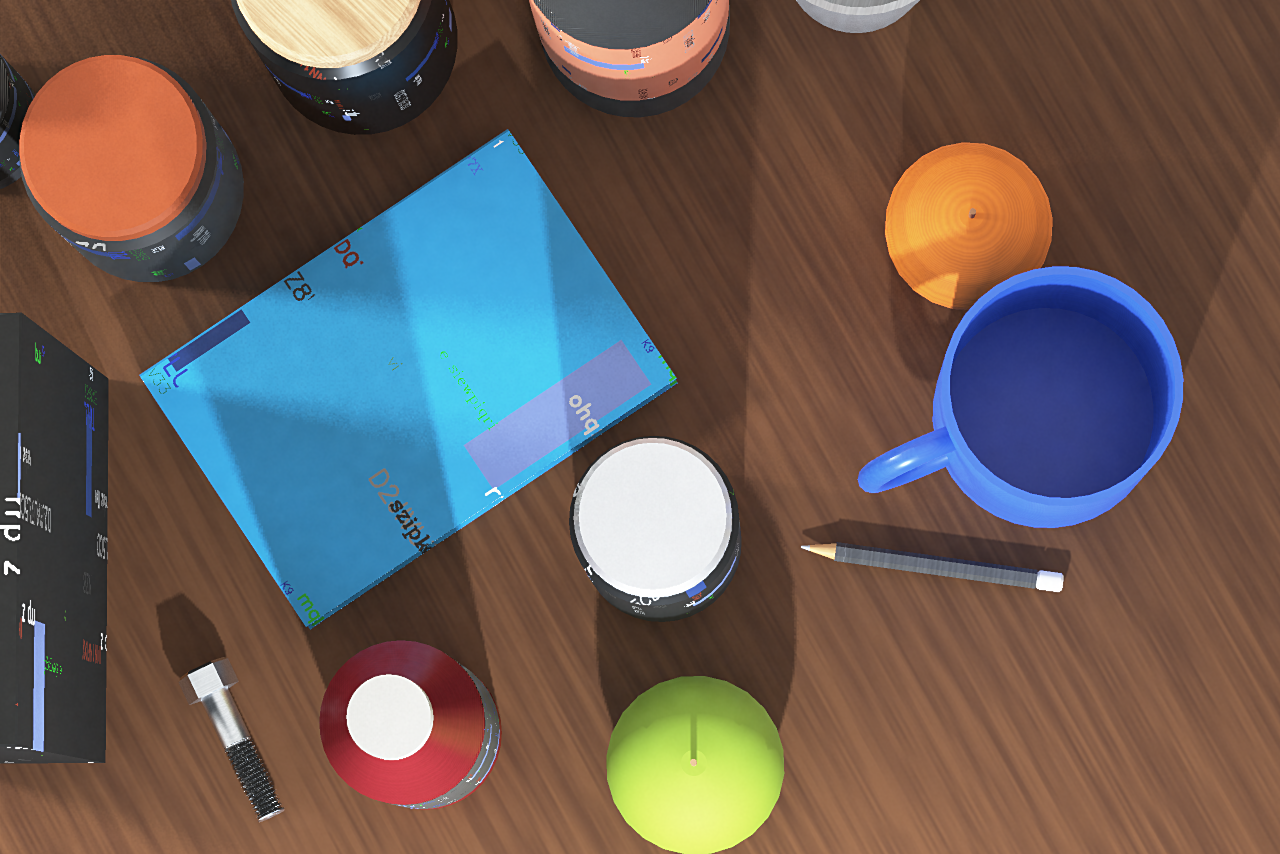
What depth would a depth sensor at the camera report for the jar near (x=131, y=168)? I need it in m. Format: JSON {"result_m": 1.74}
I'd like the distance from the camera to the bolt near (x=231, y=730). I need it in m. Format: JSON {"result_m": 1.81}
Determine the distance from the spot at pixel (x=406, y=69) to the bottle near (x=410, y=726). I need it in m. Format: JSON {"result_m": 0.26}
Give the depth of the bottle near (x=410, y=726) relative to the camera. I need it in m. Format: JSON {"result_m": 1.65}
